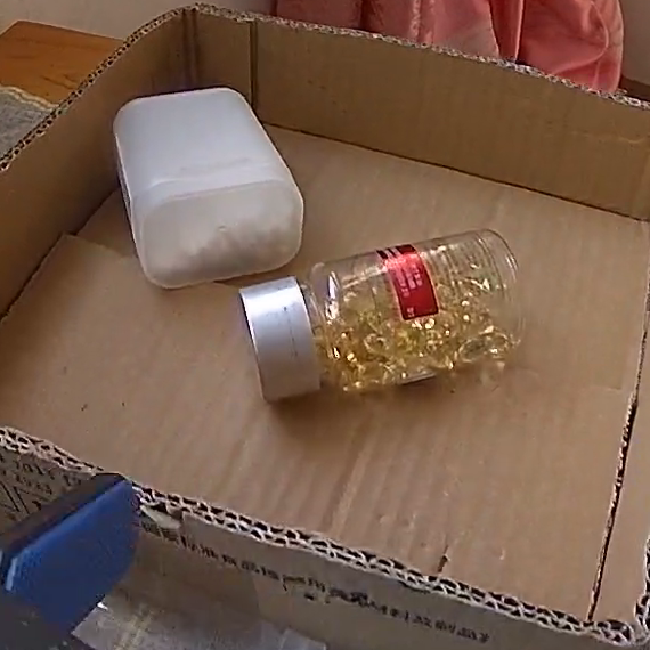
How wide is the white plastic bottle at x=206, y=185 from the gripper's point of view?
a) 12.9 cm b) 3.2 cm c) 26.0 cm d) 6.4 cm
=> d
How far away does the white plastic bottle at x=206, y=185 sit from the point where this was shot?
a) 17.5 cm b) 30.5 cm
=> b
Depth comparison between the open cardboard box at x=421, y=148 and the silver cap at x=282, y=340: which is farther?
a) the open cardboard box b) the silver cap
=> a
